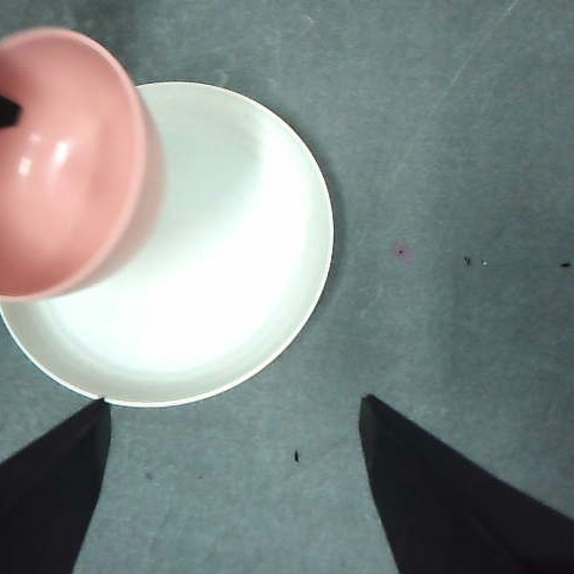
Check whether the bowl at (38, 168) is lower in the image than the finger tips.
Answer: no
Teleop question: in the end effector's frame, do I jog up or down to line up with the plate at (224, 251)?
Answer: down
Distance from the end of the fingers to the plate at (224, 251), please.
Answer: 8.3in
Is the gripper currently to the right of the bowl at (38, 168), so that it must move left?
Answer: yes
